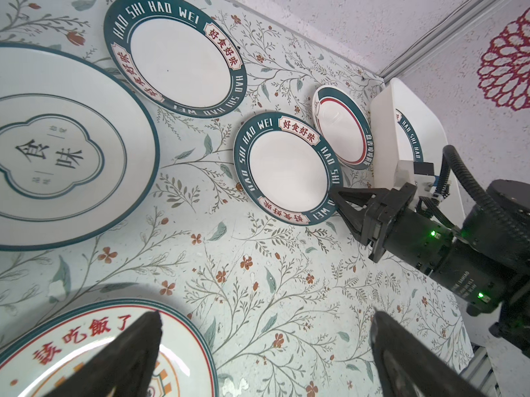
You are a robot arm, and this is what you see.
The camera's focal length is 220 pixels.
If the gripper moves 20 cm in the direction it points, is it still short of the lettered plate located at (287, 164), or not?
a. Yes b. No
a.

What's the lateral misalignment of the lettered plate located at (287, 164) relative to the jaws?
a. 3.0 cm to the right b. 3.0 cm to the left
a.

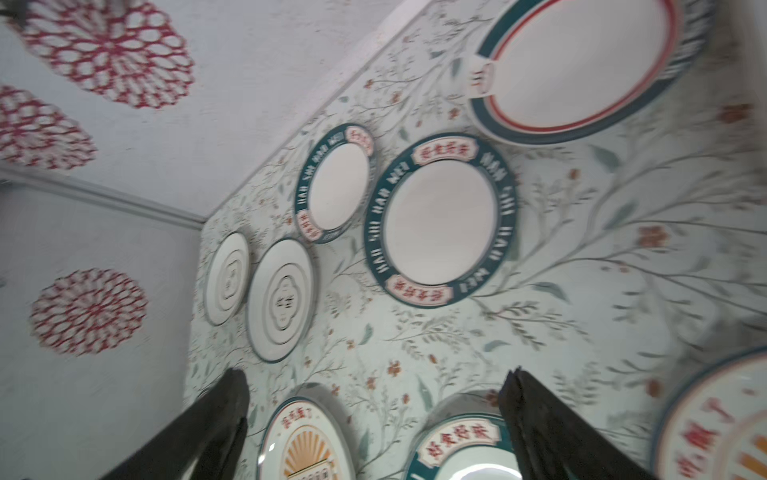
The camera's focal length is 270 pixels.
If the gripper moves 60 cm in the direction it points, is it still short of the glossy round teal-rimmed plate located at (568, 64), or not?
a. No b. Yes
a.

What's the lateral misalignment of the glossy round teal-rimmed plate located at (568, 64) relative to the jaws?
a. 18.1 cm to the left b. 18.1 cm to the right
b.

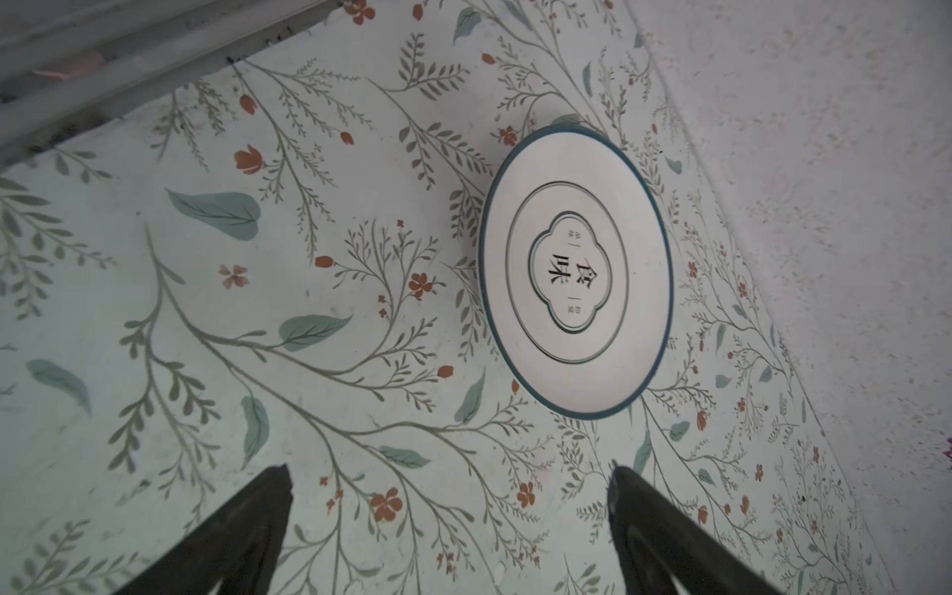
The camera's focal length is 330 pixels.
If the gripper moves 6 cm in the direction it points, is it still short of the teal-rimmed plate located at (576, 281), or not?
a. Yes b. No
a.

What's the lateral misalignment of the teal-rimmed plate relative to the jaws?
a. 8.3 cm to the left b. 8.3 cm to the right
b.

